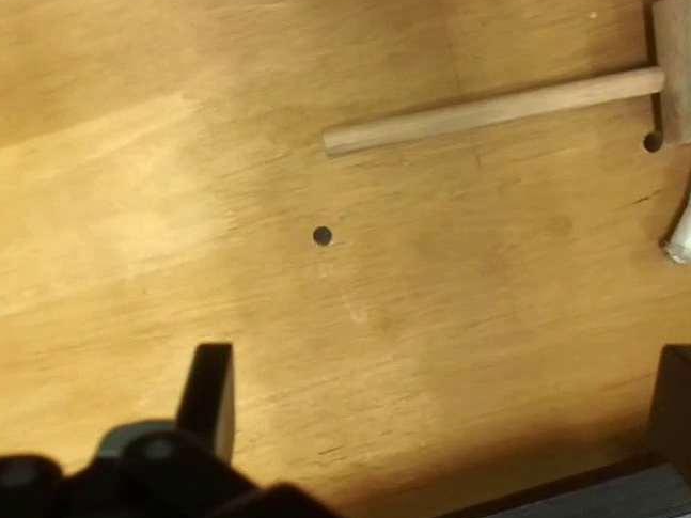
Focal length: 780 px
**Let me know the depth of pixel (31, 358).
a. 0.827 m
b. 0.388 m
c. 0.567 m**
b. 0.388 m

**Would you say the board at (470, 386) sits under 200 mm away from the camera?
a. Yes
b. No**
b. No

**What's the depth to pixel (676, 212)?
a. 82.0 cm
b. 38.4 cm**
b. 38.4 cm

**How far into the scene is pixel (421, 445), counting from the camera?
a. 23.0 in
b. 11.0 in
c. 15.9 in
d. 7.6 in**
c. 15.9 in

